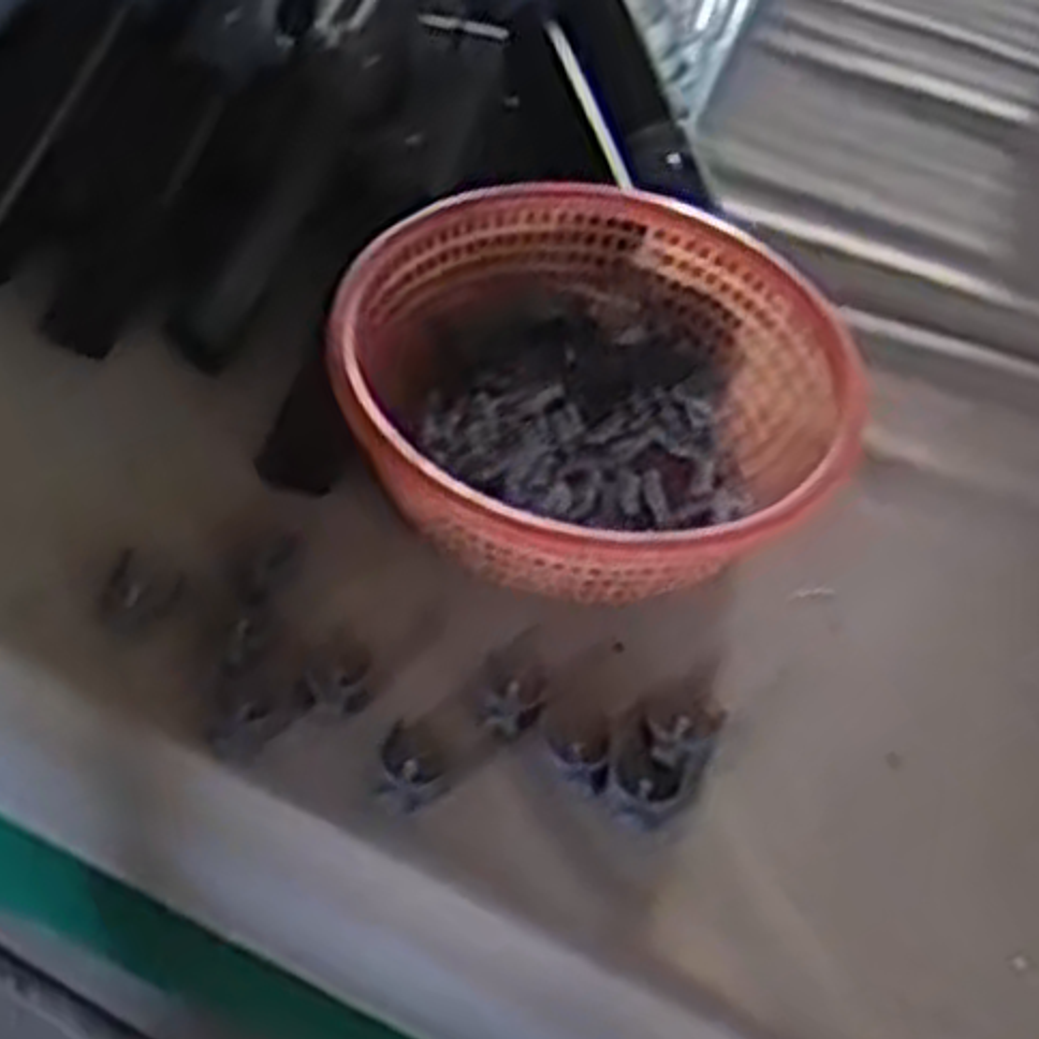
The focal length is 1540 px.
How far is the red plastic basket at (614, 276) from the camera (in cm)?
93.0
